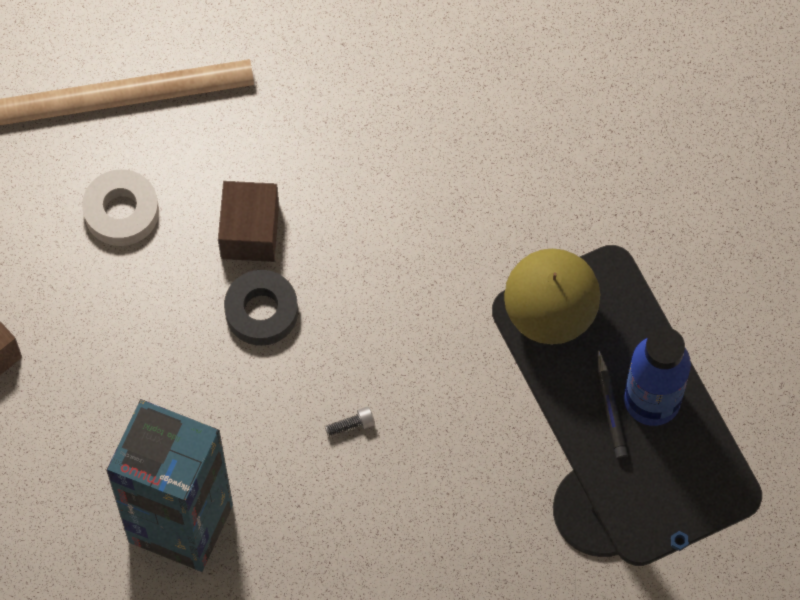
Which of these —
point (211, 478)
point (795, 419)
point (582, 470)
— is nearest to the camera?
point (582, 470)

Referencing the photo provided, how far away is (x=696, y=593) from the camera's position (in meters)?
2.438

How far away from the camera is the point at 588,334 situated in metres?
2.228

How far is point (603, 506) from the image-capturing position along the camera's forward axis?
217.1 cm

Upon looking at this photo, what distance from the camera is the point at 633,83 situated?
2.633 m

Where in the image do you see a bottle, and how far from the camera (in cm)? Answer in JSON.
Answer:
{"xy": [657, 377], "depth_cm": 211.4}

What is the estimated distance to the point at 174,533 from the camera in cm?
236.4

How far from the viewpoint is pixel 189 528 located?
7.646ft

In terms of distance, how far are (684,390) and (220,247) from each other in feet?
1.816

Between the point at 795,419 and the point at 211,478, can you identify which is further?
the point at 795,419

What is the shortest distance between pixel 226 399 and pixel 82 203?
0.235 metres

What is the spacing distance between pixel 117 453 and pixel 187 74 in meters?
0.478

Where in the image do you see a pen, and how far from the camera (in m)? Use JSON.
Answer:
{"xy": [611, 410], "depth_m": 2.192}

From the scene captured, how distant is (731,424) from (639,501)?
34.8 cm

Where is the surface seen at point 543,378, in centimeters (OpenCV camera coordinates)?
(11.6, 6.3, 221.3)

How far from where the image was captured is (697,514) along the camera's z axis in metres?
2.169

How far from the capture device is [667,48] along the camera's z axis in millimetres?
2648

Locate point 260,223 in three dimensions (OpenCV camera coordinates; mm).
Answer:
(-129, -71, 2527)

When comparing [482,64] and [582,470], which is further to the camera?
[482,64]
